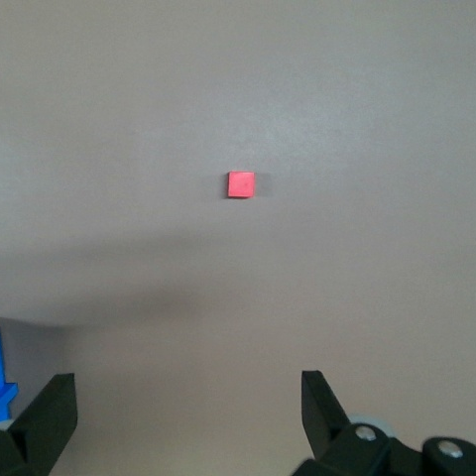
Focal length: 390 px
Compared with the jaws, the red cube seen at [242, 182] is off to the right.
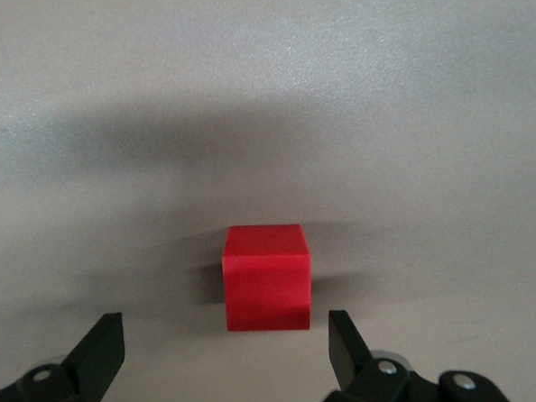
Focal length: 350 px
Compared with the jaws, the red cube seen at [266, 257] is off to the right.
